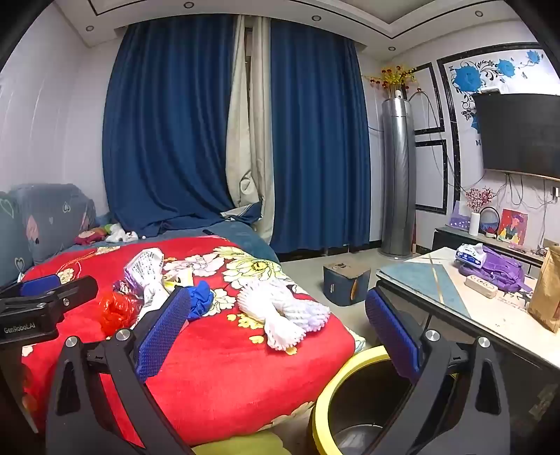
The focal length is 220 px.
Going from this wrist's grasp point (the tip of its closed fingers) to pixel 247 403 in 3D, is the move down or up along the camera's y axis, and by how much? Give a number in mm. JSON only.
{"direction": "down", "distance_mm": 153}

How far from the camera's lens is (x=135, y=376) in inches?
1.74

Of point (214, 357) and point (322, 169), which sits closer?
point (214, 357)

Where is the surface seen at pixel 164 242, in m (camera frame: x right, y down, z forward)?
(-0.423, 0.047, 0.718)

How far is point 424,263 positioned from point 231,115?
175.6cm

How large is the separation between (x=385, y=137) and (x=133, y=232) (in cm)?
260.9

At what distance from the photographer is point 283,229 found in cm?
205.0

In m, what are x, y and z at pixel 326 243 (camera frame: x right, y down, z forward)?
(0.497, 0.137, 2.224)

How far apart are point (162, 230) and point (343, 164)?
1.804 metres

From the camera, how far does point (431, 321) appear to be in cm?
56.2

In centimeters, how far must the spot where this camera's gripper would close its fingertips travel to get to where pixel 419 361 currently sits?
9.1

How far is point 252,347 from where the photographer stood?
25.0 centimetres

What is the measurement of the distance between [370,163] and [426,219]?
0.932m

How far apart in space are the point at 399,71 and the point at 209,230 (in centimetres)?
278.1

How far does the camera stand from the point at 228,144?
1659 millimetres

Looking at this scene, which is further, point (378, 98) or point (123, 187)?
point (378, 98)

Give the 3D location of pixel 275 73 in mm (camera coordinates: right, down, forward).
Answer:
(-34, -1549, 1720)

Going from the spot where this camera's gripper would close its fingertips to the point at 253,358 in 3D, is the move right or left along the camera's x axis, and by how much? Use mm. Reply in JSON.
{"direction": "left", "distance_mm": 33}

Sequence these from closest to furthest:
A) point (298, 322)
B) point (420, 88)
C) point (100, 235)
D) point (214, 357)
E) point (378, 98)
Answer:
point (214, 357), point (298, 322), point (100, 235), point (420, 88), point (378, 98)

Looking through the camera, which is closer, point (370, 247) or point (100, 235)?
point (100, 235)

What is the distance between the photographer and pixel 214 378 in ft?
0.640

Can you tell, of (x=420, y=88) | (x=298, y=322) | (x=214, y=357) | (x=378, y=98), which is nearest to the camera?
(x=214, y=357)

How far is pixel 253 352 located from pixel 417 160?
2.595 meters

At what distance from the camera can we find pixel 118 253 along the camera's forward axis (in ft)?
1.859

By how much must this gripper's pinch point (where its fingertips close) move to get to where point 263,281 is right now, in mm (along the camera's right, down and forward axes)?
(-33, 70, 304)

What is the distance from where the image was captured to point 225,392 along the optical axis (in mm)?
181

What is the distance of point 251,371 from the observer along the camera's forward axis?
0.693 ft
